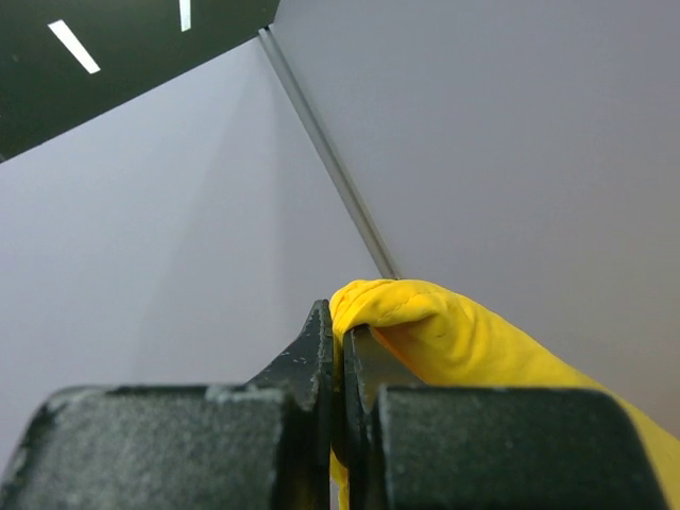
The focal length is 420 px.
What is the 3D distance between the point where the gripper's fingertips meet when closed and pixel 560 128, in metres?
0.316

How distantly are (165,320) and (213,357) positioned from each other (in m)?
0.108

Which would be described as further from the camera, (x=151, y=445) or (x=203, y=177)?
(x=203, y=177)

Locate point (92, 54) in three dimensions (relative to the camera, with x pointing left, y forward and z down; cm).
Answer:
(132.7, 217.1, -108.2)

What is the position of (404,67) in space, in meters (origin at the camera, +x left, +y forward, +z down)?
(-0.075, 0.514, -0.239)

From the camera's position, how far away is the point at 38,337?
0.667 m

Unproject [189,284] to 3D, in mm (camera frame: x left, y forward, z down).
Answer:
(274, 736, 44)

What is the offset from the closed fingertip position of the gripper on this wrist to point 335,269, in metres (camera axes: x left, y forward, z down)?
(0.016, 0.670, 0.000)

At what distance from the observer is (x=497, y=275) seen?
1.766 ft

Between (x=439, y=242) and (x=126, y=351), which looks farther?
(x=126, y=351)

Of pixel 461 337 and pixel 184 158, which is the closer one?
pixel 461 337

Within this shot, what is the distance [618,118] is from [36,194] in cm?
78.6

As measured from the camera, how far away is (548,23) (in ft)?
1.116

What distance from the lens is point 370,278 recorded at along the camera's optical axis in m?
0.843

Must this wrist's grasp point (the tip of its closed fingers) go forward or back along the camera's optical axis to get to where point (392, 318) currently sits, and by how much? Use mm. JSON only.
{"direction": "back", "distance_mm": 28}

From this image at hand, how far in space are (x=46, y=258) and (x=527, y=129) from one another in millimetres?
723

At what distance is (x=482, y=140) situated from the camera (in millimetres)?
449

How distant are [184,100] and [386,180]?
0.381 meters

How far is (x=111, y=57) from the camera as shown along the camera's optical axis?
7.320 feet

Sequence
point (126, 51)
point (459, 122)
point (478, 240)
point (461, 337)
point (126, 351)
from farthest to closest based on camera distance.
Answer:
point (126, 51) > point (126, 351) > point (478, 240) > point (459, 122) > point (461, 337)

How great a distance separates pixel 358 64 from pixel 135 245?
0.472 m

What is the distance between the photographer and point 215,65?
2.455 ft

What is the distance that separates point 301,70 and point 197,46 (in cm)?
202.3

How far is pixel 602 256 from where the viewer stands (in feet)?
1.253

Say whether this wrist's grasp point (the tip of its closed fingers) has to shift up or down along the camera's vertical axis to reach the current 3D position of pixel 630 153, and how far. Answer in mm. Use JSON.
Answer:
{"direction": "up", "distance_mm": 102}

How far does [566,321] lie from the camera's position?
0.461m

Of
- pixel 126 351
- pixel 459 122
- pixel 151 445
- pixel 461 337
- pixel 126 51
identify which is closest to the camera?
pixel 151 445
